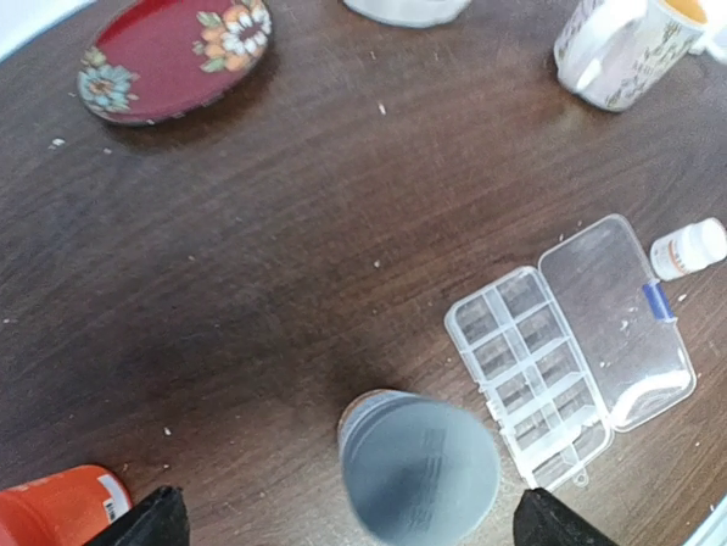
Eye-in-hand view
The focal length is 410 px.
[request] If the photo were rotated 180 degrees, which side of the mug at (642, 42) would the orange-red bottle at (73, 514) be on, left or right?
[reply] right
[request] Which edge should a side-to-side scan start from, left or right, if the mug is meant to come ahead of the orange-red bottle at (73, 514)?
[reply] right
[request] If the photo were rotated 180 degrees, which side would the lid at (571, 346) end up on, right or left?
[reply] left
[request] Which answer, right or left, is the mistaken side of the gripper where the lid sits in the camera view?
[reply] left
